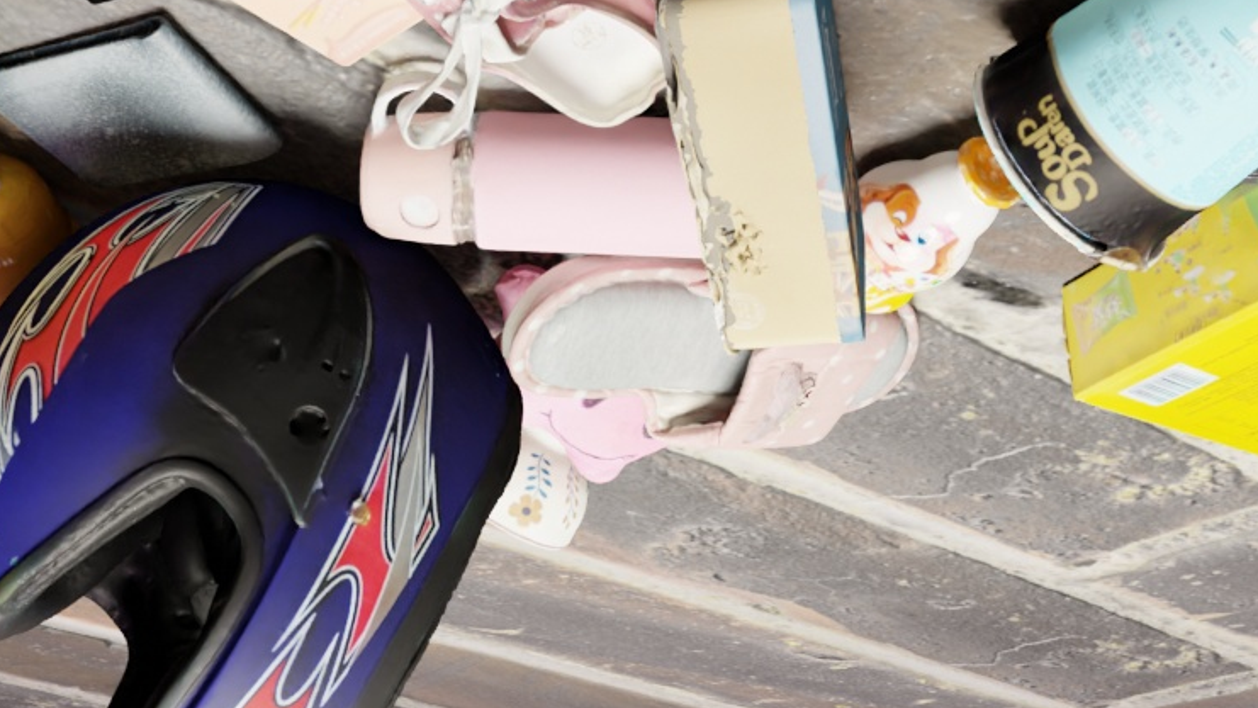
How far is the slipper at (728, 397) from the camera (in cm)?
80.0
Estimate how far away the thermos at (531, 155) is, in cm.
72.0
